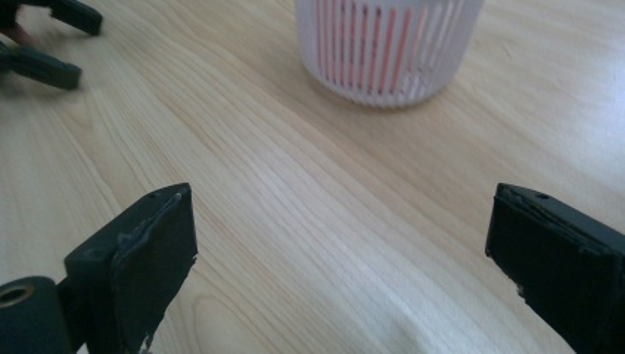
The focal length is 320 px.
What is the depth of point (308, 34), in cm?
21.8
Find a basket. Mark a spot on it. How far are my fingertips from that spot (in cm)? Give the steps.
Where the fingertips would meet: pixel (337, 195), depth ≈ 11.2 cm
Basket: pixel (386, 46), depth ≈ 18.1 cm
Forward = object depth - fingertip depth = 18.1 - 11.2 = 6.9 cm
Right of the fingertips ≈ 3.4 cm
Down from the fingertips ≈ -8.0 cm
Total distance = √(forward² + right² + down²) = √(6.9² + 3.4² + (-8.0)²) = 11.1 cm
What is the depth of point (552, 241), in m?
0.070
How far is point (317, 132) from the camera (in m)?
0.224
